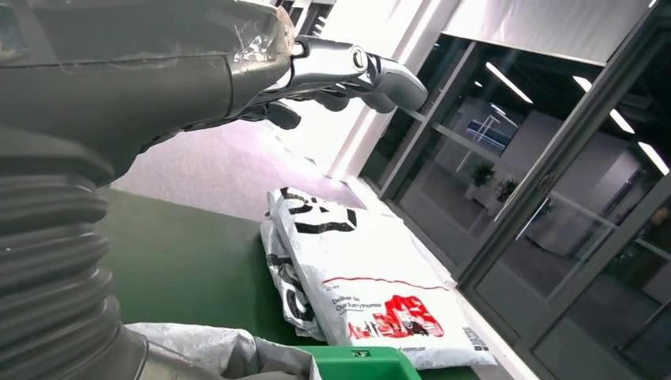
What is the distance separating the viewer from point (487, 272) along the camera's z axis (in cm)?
268.3

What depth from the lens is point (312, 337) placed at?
45.6 centimetres
